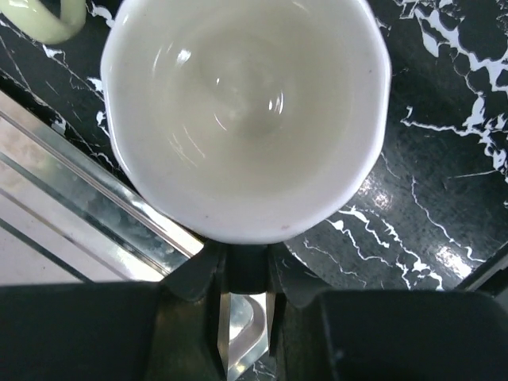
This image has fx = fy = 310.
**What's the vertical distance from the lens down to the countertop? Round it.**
20 cm

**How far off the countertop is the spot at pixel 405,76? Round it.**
0 cm

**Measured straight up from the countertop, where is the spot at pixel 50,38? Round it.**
6 cm

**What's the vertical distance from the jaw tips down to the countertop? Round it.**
7 cm

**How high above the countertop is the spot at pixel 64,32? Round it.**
6 cm

